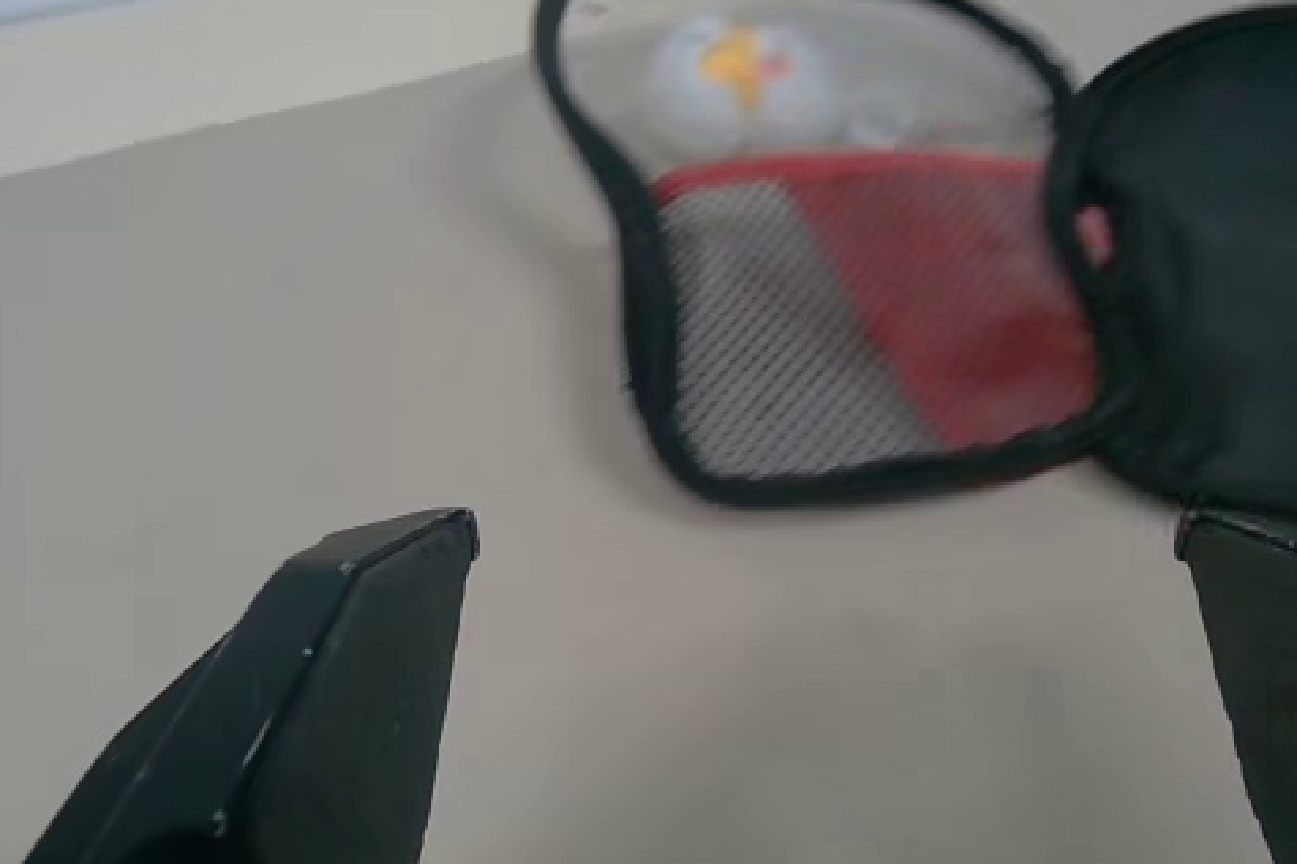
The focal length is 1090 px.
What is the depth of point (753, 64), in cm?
33.2
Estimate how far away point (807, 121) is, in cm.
33.0
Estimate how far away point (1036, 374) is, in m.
0.25
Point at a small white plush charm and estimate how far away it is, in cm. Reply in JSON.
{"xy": [734, 88], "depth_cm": 32.8}
